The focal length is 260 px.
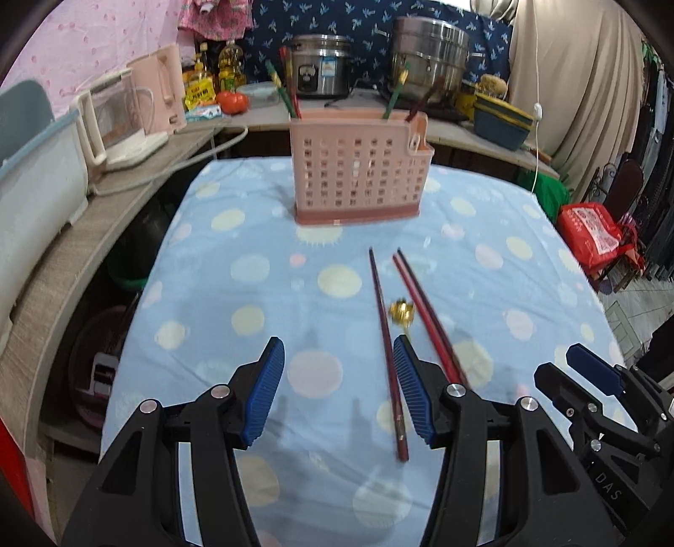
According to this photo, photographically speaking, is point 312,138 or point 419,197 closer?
point 312,138

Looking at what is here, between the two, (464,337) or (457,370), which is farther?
(464,337)

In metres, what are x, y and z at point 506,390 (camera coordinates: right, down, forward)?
(0.169, 0.118, 0.200)

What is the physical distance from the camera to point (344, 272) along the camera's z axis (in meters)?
0.296

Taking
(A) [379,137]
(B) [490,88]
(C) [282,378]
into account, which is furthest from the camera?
(B) [490,88]

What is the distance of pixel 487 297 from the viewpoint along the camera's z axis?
0.908ft

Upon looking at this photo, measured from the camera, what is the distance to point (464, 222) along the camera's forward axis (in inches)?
14.66

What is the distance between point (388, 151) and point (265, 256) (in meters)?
0.198

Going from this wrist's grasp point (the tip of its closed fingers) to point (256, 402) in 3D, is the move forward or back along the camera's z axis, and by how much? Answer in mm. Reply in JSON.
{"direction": "back", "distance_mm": 55}

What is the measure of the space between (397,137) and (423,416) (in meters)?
0.290

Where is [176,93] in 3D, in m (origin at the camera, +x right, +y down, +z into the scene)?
(-0.372, -0.415, 0.401)

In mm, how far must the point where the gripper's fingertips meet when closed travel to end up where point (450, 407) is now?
72

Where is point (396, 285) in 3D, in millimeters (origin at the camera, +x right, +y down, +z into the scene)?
(66, 13, 286)

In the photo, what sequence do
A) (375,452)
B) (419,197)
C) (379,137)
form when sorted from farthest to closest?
(419,197)
(379,137)
(375,452)

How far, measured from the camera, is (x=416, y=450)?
0.560 feet

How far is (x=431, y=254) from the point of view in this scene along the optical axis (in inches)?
12.62

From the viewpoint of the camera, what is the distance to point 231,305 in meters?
0.258

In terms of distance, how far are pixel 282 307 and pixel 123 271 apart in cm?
51.7

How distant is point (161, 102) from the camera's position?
412mm

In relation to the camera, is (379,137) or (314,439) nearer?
(314,439)

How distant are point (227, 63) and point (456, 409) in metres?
1.115

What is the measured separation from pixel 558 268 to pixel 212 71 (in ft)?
4.019

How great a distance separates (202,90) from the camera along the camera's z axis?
61.8cm

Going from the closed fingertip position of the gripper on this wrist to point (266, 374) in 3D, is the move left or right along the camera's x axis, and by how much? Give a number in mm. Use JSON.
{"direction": "left", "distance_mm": 27}

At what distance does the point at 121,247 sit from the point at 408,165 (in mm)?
621

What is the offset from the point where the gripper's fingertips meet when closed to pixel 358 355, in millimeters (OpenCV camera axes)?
(19, 41, 99)

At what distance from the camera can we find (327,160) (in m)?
0.283
